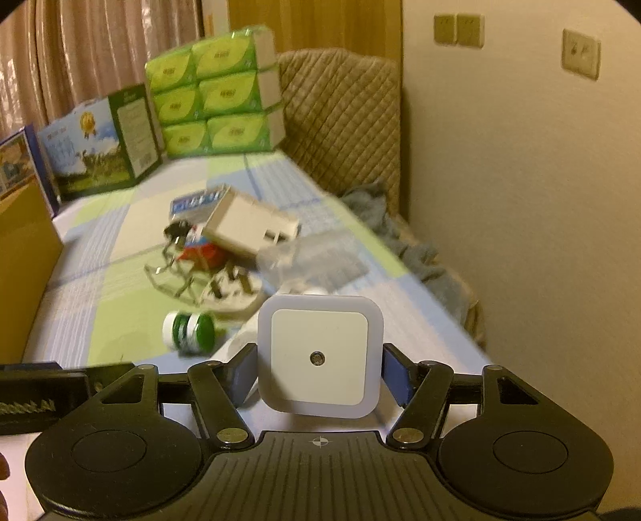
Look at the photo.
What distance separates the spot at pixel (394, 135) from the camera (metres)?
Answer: 0.785
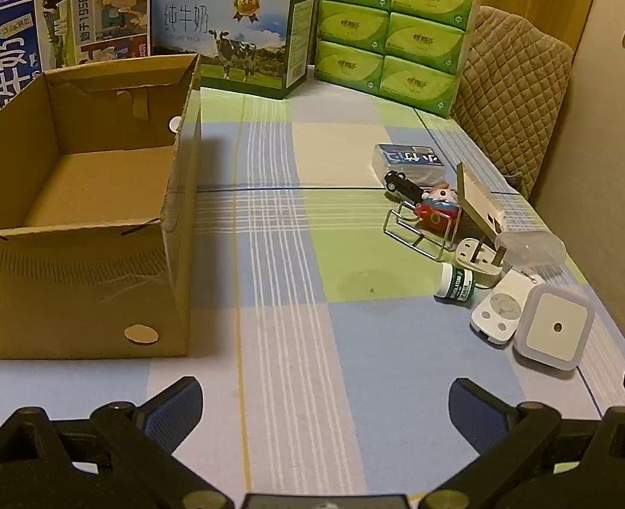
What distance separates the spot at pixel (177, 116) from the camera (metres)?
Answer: 0.497
